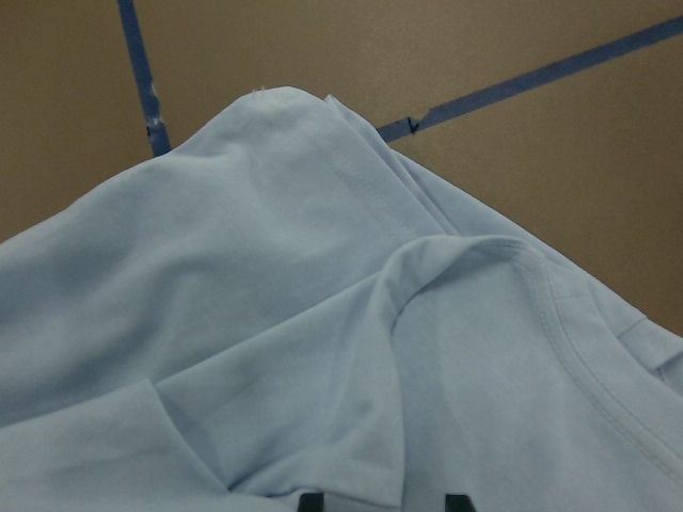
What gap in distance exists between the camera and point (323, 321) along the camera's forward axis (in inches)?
8.31

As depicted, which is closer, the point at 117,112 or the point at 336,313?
the point at 336,313

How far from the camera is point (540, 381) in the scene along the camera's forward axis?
7.41 inches

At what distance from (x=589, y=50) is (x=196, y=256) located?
22.0cm

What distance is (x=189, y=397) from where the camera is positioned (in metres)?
0.204

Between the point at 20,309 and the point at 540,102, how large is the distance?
0.261 meters

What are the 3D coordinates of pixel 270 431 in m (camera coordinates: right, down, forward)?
(-0.029, 0.071, 0.196)

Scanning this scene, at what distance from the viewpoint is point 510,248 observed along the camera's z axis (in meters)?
0.208

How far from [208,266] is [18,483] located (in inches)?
4.39

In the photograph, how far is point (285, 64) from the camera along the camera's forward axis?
0.907 feet

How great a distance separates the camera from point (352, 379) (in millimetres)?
199

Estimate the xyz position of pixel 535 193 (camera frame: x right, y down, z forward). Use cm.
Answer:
(8.8, -2.8, 22.5)

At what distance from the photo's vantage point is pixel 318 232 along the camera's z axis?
0.228m

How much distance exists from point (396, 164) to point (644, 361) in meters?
0.131

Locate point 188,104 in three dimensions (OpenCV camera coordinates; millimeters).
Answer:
(-86, -84, 274)

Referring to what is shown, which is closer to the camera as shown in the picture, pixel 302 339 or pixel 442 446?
pixel 442 446

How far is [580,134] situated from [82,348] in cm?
24.7

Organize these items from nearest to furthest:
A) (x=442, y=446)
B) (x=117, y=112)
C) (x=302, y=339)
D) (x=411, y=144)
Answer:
1. (x=442, y=446)
2. (x=302, y=339)
3. (x=411, y=144)
4. (x=117, y=112)

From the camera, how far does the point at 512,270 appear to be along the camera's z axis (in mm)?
205

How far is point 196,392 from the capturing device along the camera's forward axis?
204 millimetres

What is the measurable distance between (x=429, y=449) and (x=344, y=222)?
0.103 meters

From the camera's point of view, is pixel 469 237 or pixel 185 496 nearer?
pixel 185 496

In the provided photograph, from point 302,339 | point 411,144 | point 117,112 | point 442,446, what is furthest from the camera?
point 117,112
